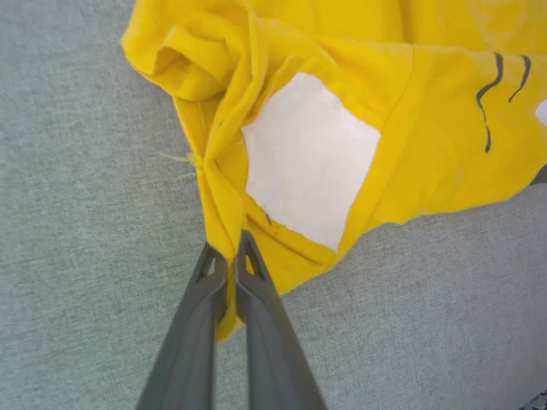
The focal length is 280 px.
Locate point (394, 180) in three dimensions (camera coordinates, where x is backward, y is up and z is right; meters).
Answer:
(-0.145, 0.012, 0.059)

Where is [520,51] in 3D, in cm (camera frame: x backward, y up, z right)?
(-20.8, 10.8, 17.2)

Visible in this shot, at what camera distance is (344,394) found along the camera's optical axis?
147 millimetres

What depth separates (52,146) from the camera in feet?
0.361

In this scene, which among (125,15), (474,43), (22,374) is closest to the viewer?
(22,374)

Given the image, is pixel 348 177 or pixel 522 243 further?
pixel 522 243

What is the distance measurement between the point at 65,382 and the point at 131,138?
4.27 inches

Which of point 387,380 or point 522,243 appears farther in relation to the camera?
point 522,243

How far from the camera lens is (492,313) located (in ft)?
0.620

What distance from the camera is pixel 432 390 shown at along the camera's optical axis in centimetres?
16.8

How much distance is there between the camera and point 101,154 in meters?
0.116

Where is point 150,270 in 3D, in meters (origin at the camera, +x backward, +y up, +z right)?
(-0.116, -0.029, -0.054)

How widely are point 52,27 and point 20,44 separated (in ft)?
0.052

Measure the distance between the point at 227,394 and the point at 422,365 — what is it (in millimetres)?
117

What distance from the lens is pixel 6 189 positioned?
0.335 feet

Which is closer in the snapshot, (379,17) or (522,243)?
(379,17)

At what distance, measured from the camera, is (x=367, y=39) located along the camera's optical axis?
0.167 m

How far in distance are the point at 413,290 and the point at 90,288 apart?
0.167m

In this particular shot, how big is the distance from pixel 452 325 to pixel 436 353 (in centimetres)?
2.0

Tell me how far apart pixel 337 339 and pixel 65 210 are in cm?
14.4

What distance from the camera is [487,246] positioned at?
0.625 feet

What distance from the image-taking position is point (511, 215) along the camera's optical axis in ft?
0.666

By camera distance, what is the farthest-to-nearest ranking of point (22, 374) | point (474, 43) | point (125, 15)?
point (474, 43) > point (125, 15) > point (22, 374)
